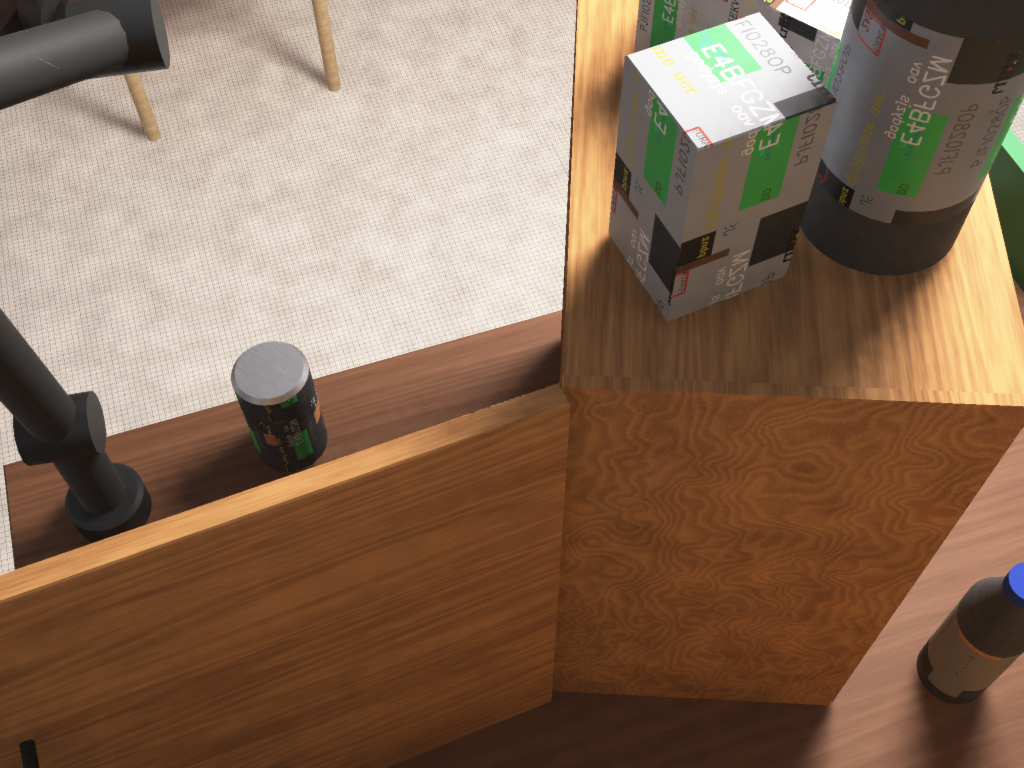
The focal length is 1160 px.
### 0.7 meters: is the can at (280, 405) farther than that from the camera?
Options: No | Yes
Yes

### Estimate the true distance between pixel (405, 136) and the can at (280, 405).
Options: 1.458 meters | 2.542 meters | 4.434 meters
1.458 meters

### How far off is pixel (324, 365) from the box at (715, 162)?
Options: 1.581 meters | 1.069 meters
1.581 meters

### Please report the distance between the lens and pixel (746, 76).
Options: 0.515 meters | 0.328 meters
0.515 meters

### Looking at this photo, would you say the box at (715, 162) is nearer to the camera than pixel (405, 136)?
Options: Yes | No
Yes

